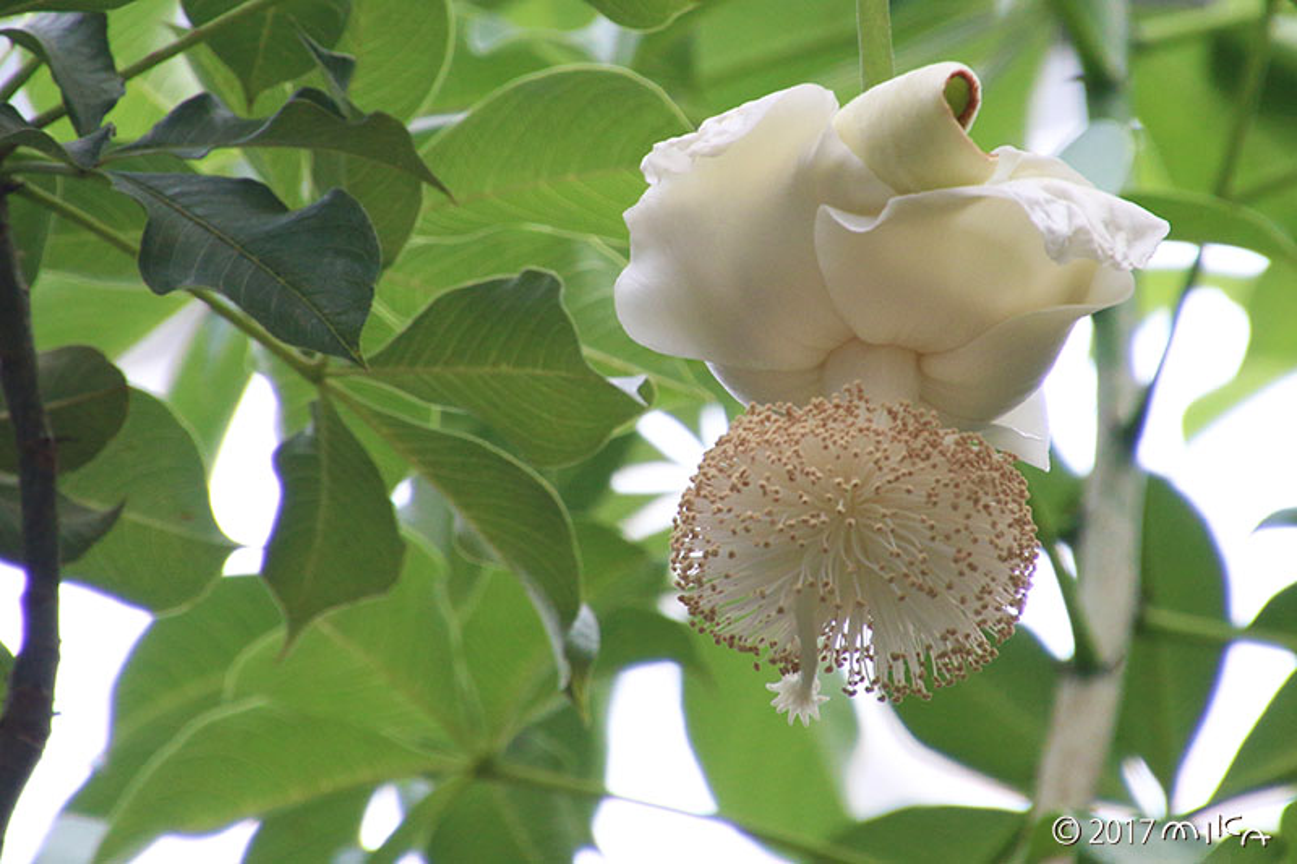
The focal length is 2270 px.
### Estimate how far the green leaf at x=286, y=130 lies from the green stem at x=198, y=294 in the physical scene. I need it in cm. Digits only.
6.0

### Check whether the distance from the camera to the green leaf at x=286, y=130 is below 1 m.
yes

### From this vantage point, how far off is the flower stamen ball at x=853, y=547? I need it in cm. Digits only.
54.6

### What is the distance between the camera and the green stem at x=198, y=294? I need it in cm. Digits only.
56.6

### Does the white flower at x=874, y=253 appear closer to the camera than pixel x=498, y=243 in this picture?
yes

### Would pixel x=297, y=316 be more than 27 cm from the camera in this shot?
yes

